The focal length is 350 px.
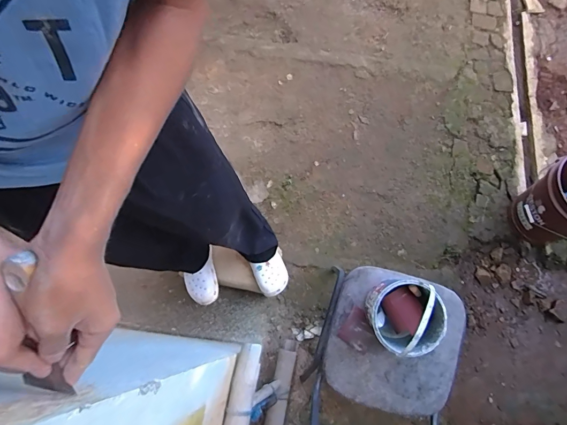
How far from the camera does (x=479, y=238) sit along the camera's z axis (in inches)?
58.02

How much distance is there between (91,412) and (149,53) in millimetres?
347

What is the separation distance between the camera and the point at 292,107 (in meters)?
1.781

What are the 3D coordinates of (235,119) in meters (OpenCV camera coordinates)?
(-0.221, -0.461, 1.776)

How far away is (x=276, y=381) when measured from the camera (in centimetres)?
121.3

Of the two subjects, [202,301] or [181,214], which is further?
[202,301]

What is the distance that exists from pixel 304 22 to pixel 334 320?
1.617 m

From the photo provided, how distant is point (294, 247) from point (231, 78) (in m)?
0.955

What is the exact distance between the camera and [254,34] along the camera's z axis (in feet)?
6.324

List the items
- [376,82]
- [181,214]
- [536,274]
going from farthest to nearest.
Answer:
[376,82]
[536,274]
[181,214]

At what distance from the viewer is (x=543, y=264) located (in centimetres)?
144.8

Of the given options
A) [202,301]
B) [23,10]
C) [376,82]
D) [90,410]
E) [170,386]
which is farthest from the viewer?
[376,82]

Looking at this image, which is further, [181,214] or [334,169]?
[334,169]

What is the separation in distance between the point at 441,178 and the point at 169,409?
143.8 cm

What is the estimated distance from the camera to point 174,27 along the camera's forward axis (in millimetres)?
339

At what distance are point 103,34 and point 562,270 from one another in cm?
183.7

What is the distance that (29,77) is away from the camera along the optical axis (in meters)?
0.312

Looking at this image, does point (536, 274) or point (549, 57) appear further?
point (549, 57)

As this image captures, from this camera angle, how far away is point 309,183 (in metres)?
1.645

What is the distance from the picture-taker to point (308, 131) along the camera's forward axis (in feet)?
5.696

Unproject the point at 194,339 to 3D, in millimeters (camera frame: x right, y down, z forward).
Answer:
(-329, 488, 1405)

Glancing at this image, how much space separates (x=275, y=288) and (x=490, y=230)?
100.4 cm

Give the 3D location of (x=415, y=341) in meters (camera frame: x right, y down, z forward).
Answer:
(0.296, 0.287, 0.744)
